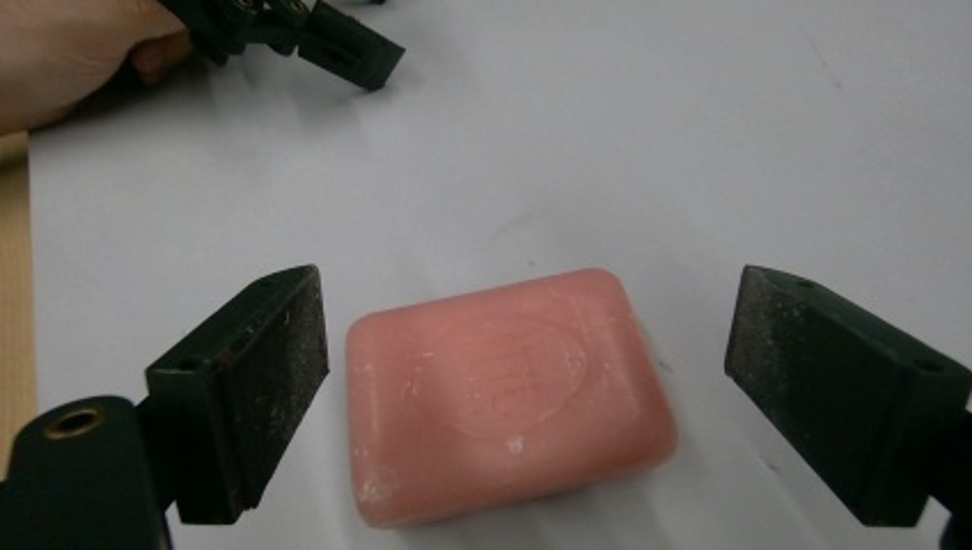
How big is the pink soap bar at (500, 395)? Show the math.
Physical span ~ 7.4 cm
Edge pixels: (352, 427), (651, 364)
Span in pixels = sqrt((651 - 352)**2 + (427 - 364)**2) = 306 px
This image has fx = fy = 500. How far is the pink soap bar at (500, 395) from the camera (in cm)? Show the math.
Depth = focal length * physical span / span in pixels = 500 * 7.4 / 306 = 12.1 cm
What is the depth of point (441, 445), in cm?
11.4
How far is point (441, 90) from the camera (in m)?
0.224
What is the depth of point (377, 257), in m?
0.176
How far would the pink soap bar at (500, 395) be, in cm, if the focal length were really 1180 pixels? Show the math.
Depth = focal length * physical span / span in pixels = 1180 * 7.4 / 306 = 28.5 cm
